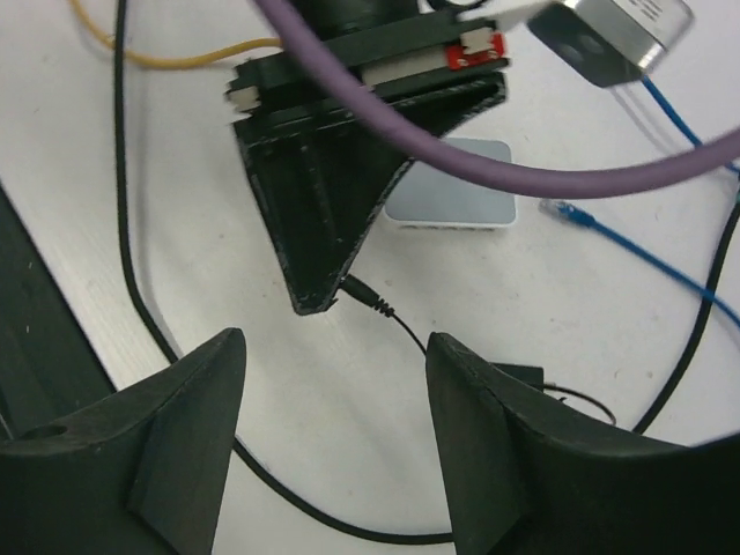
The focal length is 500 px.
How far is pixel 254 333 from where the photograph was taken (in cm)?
33.9

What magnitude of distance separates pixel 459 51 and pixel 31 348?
305mm

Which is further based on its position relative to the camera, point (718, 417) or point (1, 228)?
point (718, 417)

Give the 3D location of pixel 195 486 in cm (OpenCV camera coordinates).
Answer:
(-3.4, 4.1, 9.6)

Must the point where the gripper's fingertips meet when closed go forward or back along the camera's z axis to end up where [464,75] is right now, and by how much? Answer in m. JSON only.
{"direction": "forward", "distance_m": 0.023}

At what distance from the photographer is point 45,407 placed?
302mm

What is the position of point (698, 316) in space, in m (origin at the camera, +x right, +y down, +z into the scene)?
(0.268, 0.032, 0.420)

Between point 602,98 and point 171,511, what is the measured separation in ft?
1.526

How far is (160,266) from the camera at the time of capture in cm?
33.3

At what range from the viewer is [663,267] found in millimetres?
417

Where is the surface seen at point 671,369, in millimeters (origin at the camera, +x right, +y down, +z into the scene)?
(238, 73, 406)

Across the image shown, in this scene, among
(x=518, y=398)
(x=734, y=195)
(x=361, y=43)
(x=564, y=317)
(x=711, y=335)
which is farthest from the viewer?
(x=734, y=195)

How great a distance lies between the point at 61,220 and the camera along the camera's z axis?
0.323 m

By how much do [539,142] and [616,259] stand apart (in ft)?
0.371

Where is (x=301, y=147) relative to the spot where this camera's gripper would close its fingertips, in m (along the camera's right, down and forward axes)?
(-0.015, -0.067, 0.040)

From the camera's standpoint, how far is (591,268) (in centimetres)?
40.6

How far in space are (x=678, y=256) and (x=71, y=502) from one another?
47.3 centimetres

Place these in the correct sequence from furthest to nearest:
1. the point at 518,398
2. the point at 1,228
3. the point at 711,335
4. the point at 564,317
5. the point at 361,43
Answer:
the point at 711,335 → the point at 564,317 → the point at 1,228 → the point at 361,43 → the point at 518,398

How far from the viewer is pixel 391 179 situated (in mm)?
196

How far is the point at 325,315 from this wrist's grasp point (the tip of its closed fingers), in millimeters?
204

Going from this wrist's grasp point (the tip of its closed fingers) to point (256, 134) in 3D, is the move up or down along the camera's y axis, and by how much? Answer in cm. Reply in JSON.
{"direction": "up", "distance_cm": 7.0}

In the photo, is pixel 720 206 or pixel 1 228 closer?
pixel 1 228

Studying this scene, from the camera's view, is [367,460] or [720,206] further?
[720,206]

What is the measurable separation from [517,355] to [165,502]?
332 millimetres

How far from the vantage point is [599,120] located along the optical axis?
17.01 inches

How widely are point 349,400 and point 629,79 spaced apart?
0.818 feet

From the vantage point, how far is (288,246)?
208 mm
